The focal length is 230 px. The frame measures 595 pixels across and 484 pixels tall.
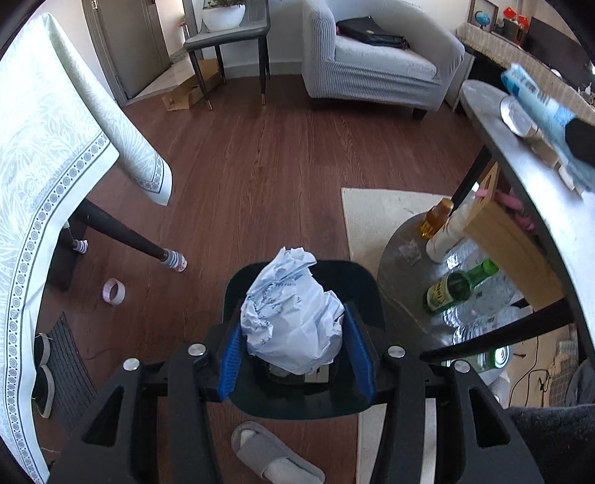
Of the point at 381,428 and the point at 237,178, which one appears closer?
the point at 381,428

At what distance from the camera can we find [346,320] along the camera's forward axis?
10.1 cm

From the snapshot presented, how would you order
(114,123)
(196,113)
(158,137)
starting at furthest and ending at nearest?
(196,113), (158,137), (114,123)

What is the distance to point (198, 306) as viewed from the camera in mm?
582

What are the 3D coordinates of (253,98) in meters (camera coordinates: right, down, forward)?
(-0.238, -0.790, 1.100)

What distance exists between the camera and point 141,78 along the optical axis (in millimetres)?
1373

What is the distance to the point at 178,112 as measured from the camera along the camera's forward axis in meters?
1.09

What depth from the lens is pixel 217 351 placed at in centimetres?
7.5

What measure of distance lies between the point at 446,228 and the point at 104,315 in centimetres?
99.5

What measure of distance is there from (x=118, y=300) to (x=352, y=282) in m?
0.69

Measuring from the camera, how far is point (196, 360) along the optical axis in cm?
6.6

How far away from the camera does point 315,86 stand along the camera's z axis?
0.84 metres

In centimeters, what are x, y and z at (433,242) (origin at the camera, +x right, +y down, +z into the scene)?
(31.0, 0.0, 46.9)

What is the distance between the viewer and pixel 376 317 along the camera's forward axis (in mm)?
313

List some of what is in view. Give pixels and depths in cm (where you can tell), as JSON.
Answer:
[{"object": "wooden floor", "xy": [260, 165], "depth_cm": 82.6}, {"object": "grey slipper", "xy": [275, 461]}, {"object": "black trash bin", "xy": [305, 390]}, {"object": "crumpled paper ball", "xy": [292, 318], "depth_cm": 9.0}]

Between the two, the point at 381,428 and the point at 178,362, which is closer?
the point at 178,362

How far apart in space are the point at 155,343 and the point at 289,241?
496mm

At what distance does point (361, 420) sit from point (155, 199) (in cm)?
66.7
